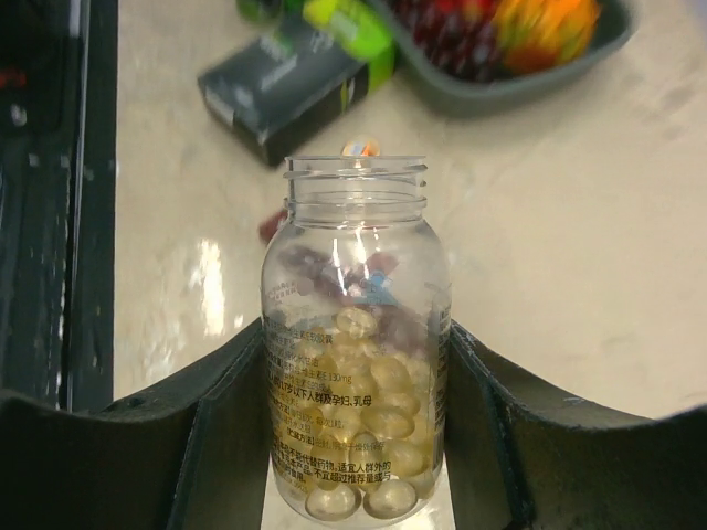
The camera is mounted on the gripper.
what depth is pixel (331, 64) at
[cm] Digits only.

41.9

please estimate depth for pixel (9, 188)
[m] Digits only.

0.409

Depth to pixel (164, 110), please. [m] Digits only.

0.454

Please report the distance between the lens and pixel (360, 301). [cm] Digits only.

10.1

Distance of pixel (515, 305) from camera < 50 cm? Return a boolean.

True

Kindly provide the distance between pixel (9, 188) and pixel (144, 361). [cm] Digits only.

22.0

